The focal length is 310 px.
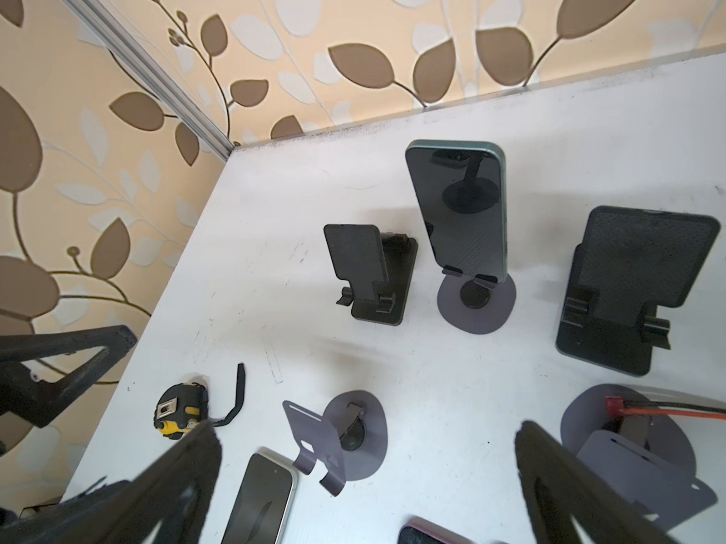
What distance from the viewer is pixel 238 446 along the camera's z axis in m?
0.400

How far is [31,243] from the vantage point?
1.623 feet

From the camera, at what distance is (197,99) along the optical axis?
2.197ft

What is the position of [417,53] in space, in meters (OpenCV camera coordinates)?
(0.086, -0.322, 0.470)

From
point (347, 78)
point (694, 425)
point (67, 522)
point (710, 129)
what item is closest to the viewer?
point (67, 522)

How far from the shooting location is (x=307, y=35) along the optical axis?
19.15 inches

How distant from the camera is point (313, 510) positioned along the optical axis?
33.1 centimetres

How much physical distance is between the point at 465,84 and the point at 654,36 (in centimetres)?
23.5

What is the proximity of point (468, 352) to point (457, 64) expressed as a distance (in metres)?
0.413

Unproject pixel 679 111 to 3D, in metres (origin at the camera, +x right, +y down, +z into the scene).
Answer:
(0.366, -0.174, 0.341)

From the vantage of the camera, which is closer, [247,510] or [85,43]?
[247,510]

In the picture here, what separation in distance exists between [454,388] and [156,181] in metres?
0.698

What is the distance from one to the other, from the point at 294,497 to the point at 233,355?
20.4 cm

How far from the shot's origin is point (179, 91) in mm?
654

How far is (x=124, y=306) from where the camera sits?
2.015 ft

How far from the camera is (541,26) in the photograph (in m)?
0.401

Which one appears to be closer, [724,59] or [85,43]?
[724,59]
